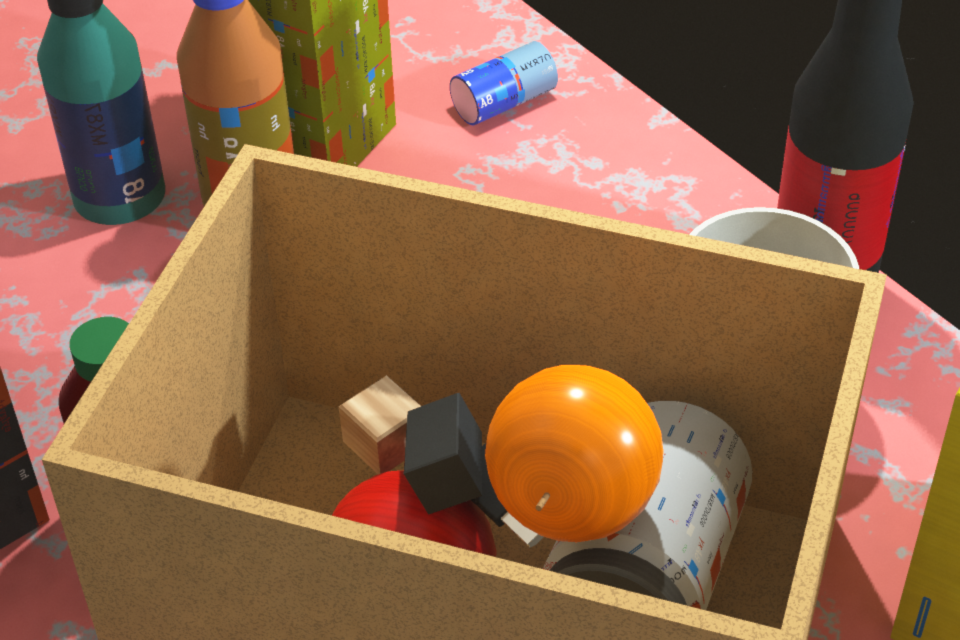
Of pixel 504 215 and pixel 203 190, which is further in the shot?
pixel 203 190

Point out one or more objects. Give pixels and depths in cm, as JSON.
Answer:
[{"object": "battery", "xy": [503, 82], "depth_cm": 106.7}]

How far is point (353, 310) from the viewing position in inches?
33.75

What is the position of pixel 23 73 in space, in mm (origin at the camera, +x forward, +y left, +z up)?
(1128, 298, 161)

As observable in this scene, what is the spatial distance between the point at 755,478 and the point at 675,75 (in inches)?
63.73

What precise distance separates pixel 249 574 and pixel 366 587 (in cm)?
5.2

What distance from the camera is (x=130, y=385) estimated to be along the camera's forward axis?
2.380 feet

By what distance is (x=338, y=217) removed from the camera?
2.669 ft

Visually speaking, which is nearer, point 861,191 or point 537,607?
point 537,607

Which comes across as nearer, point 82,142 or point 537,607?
point 537,607

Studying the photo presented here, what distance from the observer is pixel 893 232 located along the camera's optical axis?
2.178 meters

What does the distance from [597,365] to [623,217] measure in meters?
0.211

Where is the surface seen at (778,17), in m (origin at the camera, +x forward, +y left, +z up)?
(2.497, -0.432, 0.437)

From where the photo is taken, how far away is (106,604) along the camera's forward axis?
745 mm

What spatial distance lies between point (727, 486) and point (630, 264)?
10.9 centimetres

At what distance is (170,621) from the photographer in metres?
0.737

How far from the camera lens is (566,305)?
0.807m

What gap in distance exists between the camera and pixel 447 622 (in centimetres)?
66.9
